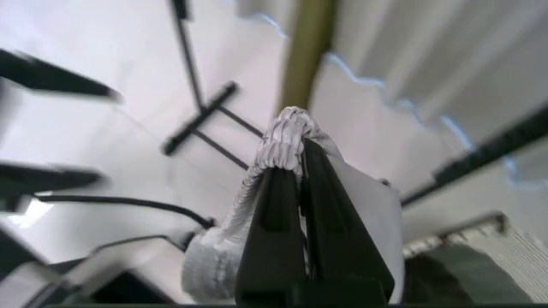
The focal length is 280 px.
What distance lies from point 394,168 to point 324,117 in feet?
1.13

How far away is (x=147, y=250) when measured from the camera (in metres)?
0.65

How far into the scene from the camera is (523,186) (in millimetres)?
1093

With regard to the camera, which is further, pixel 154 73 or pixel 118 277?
pixel 154 73

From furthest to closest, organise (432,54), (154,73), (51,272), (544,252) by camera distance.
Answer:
(154,73) > (432,54) > (544,252) > (51,272)

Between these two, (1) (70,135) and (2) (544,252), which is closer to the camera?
(2) (544,252)

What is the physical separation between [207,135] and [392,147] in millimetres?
740

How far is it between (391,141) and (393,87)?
8.67 inches

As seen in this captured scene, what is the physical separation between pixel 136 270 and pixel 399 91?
107.7 cm

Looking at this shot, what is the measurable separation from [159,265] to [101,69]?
37.34 inches

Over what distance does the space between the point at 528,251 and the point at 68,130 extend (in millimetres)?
1407

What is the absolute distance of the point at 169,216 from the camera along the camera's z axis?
0.94 metres

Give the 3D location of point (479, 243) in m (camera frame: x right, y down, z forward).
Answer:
(0.479, 0.206, 0.628)

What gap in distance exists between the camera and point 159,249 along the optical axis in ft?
2.15

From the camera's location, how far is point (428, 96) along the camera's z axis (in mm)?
1084

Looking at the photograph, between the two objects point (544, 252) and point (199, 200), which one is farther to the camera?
point (199, 200)

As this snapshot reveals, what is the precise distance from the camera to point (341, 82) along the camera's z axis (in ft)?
4.09

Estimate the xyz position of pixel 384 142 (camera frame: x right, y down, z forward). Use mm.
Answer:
(459, -48, 1117)

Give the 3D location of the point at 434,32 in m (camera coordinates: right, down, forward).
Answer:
(0.529, -0.394, 0.885)

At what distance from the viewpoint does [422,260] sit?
0.82m

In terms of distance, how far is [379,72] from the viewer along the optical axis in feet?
3.93

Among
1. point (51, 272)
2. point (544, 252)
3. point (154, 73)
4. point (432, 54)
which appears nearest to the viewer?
point (51, 272)

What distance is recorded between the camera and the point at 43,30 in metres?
1.23
